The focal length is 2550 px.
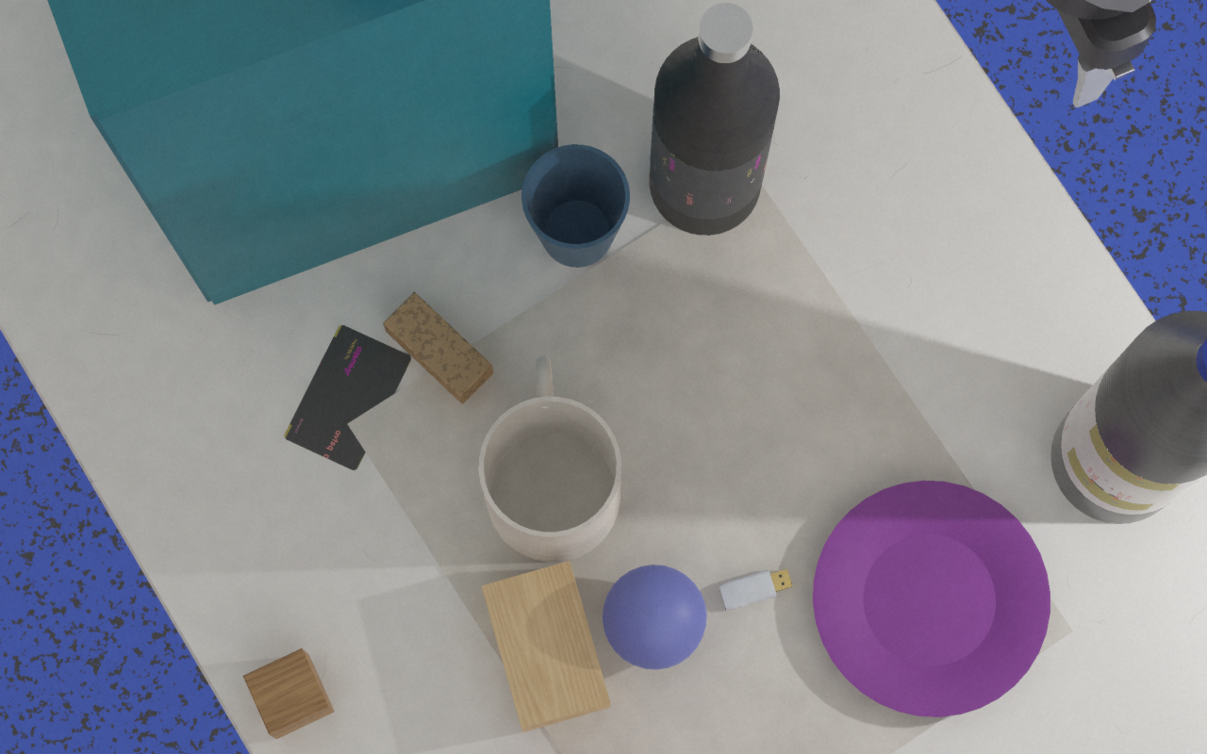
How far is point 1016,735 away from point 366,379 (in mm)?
485

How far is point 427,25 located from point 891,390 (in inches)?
18.77

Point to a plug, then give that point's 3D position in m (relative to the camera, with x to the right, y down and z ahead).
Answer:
(753, 588), at (0.098, 0.138, 1.656)

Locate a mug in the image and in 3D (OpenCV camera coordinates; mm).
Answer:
(551,475), at (-34, 65, 1675)

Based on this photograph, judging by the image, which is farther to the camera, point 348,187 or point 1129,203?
point 1129,203

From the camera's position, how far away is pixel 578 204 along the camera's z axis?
1.72 m

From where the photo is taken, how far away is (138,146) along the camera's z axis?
1371 mm

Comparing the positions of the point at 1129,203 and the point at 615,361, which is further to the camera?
the point at 1129,203

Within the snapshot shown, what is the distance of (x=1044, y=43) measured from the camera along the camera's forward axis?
254.4 centimetres

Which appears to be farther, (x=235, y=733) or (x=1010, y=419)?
(x=235, y=733)

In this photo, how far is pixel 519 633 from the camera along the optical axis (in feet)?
5.33

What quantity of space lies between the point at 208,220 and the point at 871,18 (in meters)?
0.50

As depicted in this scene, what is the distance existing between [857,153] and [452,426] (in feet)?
1.09

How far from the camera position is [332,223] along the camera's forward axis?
1.63 meters

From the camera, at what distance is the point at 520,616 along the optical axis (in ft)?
5.33

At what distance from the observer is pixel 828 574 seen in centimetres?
165.1

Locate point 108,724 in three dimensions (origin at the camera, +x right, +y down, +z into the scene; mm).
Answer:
(-467, 328, 2401)

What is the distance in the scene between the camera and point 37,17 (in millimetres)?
1748

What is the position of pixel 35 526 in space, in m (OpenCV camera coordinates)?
(-0.545, 0.143, 2.441)
